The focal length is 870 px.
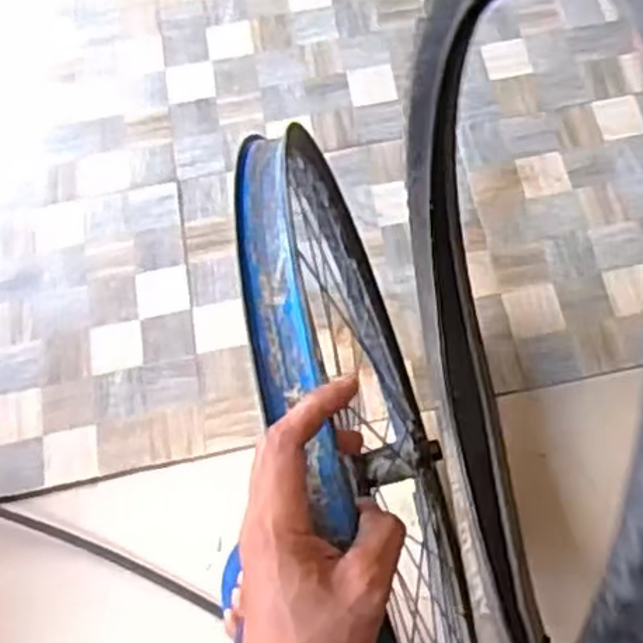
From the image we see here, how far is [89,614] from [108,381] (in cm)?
27.2

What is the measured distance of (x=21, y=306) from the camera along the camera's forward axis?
1.175m

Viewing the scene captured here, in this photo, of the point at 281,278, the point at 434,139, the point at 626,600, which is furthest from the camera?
the point at 434,139

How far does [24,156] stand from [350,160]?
0.473 meters

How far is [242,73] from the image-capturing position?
50.01 inches

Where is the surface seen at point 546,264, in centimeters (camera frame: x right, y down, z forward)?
(29.2, -7.4, 110.6)

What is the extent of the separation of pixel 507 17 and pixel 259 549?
3.427ft

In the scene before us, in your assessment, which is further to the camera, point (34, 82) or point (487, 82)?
point (34, 82)

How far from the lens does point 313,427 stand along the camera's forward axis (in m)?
0.448

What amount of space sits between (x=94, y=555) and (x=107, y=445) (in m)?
0.127

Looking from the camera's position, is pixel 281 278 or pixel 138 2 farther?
pixel 138 2

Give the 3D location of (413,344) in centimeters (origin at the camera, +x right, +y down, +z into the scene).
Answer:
(11.6, 2.9, 108.7)

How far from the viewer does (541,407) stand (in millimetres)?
1001

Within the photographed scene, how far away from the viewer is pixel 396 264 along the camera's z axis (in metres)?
1.138

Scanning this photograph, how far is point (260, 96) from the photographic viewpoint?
1249mm

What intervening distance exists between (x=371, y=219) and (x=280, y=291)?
67.9cm

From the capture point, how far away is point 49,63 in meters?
1.352

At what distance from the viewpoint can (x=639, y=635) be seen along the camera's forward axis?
46.5 centimetres

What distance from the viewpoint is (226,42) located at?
4.241ft

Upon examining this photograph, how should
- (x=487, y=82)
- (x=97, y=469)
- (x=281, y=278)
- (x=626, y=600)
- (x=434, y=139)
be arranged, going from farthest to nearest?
1. (x=487, y=82)
2. (x=97, y=469)
3. (x=434, y=139)
4. (x=281, y=278)
5. (x=626, y=600)

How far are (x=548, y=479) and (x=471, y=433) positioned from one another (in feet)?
0.343

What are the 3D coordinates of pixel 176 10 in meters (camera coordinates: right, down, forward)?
(-0.216, -0.467, 1.321)

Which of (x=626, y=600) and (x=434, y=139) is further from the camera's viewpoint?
(x=434, y=139)
